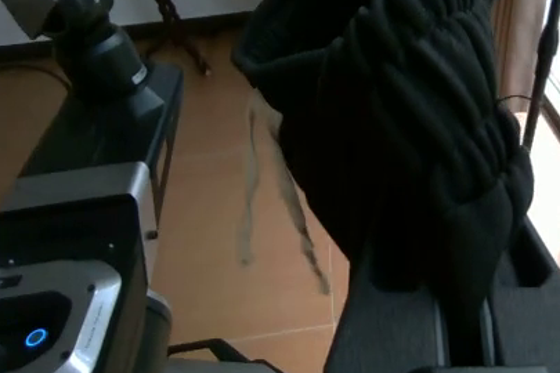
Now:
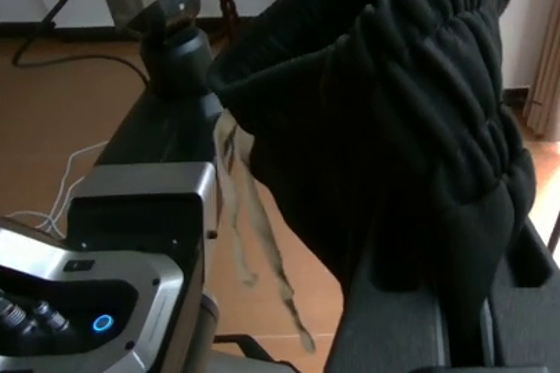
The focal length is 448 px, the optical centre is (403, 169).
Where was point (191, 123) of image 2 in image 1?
[120, 125]
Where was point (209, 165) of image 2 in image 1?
[142, 164]
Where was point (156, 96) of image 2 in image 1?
[79, 100]
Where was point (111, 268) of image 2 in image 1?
[40, 281]
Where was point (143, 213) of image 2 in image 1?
[73, 221]
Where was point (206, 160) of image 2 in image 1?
[138, 160]
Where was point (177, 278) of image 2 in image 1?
[115, 282]
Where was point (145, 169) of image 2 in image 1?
[73, 175]
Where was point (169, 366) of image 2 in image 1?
[113, 372]
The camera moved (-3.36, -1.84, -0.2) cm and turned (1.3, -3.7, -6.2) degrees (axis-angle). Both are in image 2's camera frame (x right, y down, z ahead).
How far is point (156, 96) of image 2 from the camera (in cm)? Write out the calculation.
Match in image 1: (79, 100)
Lens distortion: too large to triangulate
Estimated depth ≈ 58.1 cm
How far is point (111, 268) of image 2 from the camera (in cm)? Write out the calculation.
Match in image 1: (40, 281)
Lens distortion: too large to triangulate
Estimated depth ≈ 41.9 cm
